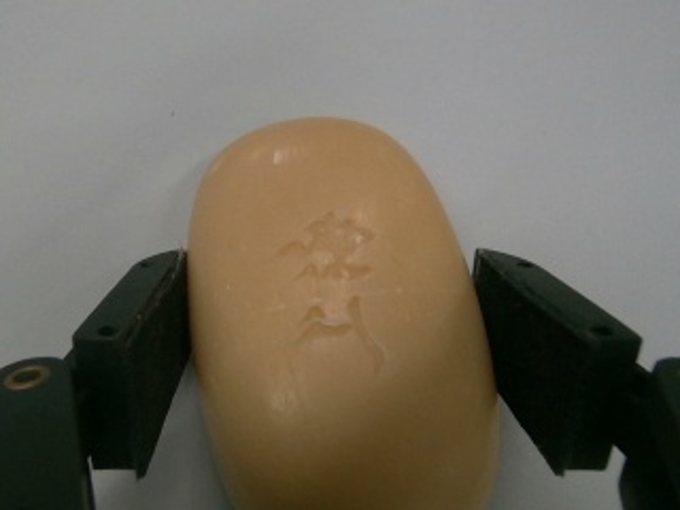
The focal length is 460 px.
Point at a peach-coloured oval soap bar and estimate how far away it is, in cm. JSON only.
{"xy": [341, 355], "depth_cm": 7.0}
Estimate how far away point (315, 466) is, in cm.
6.7
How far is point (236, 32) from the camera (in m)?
0.142
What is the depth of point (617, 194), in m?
0.120
